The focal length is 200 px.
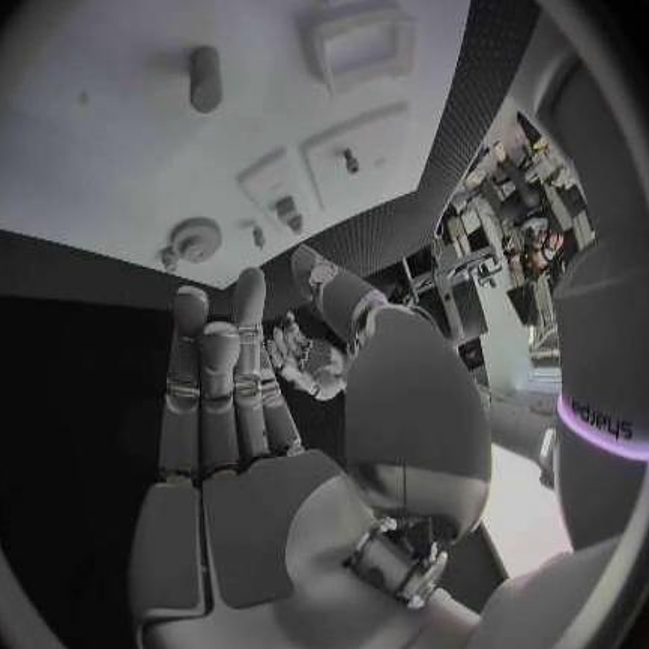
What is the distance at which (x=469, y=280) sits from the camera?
1222 millimetres

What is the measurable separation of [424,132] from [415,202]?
6.70 inches

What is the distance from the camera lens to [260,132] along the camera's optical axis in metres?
0.137

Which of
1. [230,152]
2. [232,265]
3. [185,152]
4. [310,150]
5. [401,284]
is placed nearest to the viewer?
[185,152]

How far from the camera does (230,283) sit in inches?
13.93

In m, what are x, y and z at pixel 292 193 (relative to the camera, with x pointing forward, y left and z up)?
(0.220, 0.036, 0.126)

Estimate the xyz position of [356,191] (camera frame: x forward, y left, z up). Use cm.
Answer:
(26.0, -4.7, 14.9)

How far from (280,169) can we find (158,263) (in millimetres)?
184

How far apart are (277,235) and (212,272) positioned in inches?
4.63

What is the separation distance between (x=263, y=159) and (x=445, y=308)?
1309 mm

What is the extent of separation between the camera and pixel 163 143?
97mm

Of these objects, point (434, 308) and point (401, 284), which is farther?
point (401, 284)

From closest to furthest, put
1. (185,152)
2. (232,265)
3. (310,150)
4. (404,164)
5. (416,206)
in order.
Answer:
(185,152), (310,150), (404,164), (232,265), (416,206)

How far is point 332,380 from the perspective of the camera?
13.96 inches

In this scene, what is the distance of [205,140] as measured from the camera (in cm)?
11.6

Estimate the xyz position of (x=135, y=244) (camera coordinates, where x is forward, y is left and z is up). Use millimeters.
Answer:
(154, 206, 75)

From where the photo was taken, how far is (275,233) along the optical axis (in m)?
0.284

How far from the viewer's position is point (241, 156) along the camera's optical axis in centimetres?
14.9

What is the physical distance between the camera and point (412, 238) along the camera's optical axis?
528mm

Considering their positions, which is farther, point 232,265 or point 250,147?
point 232,265

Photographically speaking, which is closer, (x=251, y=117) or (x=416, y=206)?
(x=251, y=117)

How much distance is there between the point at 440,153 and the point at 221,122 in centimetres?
28.9

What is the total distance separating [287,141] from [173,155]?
0.100 meters
